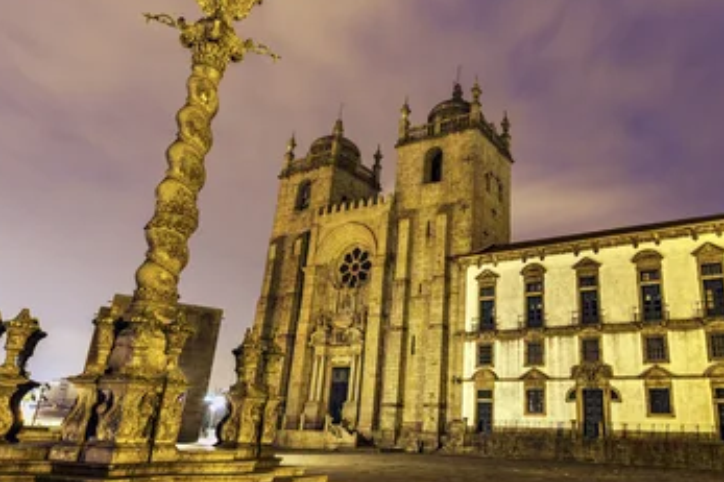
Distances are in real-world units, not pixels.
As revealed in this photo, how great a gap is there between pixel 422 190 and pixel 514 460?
59.2 feet

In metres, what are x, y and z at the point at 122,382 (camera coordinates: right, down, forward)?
(-3.29, 2.02, 8.33)

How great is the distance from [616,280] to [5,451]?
23.0 metres

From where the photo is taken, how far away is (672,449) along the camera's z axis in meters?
19.8

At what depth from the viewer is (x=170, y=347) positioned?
30.0 ft

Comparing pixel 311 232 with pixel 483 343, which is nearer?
pixel 483 343

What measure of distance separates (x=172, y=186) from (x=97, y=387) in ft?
11.0

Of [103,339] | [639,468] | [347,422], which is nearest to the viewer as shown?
[103,339]

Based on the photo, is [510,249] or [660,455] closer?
[660,455]

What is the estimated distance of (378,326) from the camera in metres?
33.3

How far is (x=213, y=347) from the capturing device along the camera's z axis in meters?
33.0

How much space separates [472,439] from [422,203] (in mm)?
15221

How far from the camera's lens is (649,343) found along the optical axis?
21.9 meters

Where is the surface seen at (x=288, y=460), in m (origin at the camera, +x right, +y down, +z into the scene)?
(-2.51, 8.33, 20.98)

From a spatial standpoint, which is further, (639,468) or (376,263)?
(376,263)

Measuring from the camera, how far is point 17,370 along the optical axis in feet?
31.1

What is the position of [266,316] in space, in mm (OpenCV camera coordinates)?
(-6327, 5313, 39145)

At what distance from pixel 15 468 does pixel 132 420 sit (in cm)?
133

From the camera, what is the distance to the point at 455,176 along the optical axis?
1315 inches

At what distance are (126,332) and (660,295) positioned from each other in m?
21.9

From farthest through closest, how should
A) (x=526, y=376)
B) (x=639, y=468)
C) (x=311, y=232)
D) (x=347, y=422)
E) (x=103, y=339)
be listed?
(x=311, y=232) > (x=347, y=422) > (x=526, y=376) > (x=639, y=468) > (x=103, y=339)

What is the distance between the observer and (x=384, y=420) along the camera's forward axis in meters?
30.6

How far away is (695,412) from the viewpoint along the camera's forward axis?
20.0 meters
